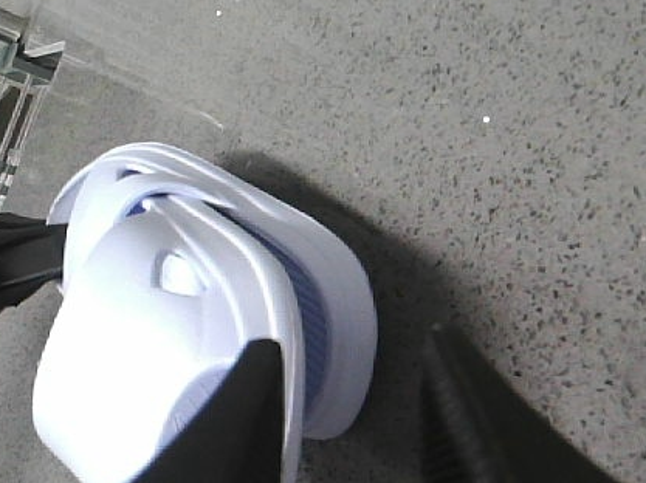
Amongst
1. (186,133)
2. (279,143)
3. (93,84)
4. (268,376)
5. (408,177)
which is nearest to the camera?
(268,376)

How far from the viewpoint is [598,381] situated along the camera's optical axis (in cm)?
21.5

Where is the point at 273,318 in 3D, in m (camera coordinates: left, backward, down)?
(0.014, -0.223, 0.022)

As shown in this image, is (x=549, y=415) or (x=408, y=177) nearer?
(x=549, y=415)

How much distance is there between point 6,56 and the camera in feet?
3.68

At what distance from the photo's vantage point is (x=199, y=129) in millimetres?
498

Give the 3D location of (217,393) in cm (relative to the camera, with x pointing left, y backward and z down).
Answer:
(1.3, -9.7, 1.9)

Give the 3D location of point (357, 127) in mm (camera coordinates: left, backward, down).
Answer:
(-16, -351, -53)

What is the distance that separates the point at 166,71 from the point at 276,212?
34.5 cm

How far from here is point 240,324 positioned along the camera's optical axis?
229mm

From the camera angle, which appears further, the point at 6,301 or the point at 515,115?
the point at 6,301

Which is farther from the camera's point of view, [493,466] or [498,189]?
[498,189]

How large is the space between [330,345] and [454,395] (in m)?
0.17

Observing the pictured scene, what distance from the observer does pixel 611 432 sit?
20.8 cm

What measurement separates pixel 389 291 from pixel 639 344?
0.11 m

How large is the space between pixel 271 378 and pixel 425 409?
0.088 feet

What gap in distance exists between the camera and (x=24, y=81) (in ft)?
3.74

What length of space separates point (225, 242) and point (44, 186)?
565mm

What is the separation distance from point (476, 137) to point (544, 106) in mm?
31

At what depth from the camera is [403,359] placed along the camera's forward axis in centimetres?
28.0

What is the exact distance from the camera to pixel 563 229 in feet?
0.79

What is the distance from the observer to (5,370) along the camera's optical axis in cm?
65.4

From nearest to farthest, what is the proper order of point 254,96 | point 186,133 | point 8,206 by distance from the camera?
point 254,96 → point 186,133 → point 8,206
